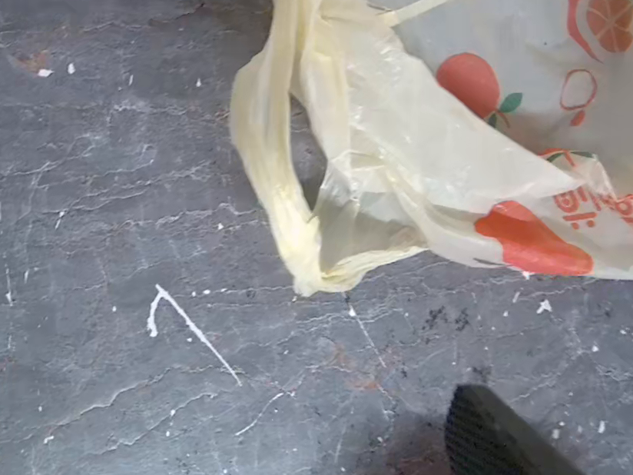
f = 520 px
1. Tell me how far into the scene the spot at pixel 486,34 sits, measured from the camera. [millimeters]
374 millimeters
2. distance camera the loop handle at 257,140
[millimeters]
209 millimeters
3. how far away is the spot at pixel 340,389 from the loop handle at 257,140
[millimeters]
170 millimeters
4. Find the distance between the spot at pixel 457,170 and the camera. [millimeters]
282 millimeters
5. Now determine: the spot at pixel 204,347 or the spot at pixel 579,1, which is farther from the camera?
the spot at pixel 579,1
